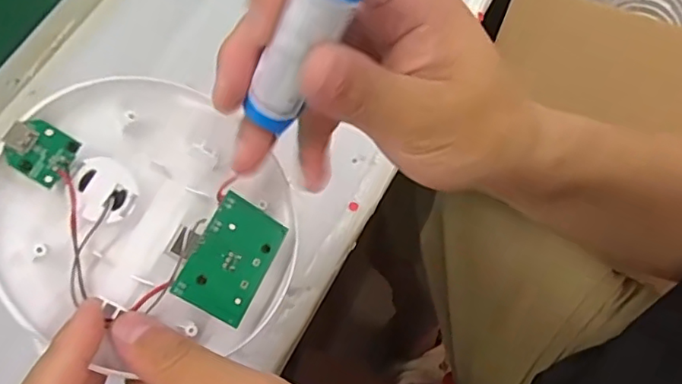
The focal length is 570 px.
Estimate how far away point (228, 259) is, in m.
0.217
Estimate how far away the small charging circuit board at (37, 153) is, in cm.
19.1
